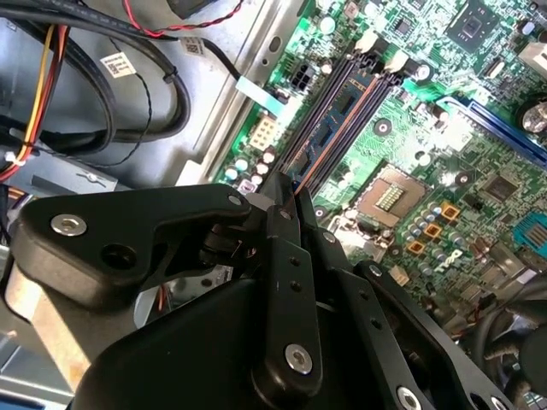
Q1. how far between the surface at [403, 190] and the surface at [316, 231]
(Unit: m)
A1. approximately 0.142 m

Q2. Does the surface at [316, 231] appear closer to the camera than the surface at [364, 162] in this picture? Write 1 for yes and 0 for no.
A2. 1

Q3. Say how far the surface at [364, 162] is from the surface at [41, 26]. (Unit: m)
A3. approximately 0.199 m

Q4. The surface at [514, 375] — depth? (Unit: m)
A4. approximately 0.216 m

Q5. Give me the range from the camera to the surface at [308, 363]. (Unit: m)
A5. approximately 0.062 m

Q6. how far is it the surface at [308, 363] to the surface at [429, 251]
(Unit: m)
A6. approximately 0.244 m

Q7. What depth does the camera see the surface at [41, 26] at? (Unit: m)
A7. approximately 0.163 m

